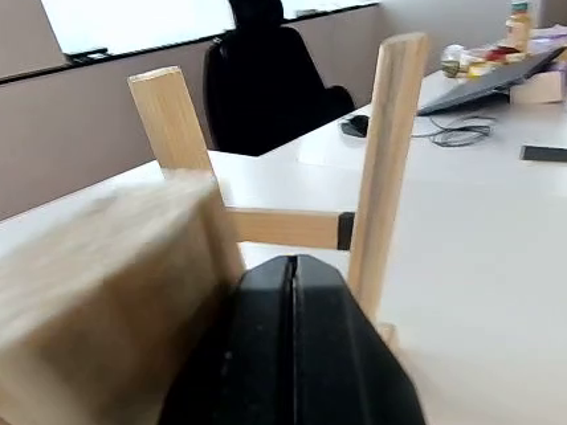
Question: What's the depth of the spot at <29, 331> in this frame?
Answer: 62 mm

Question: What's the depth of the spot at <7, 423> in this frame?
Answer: 66 mm

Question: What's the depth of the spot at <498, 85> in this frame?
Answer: 807 mm

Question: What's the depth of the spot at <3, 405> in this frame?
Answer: 63 mm

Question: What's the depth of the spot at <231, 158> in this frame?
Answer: 877 mm

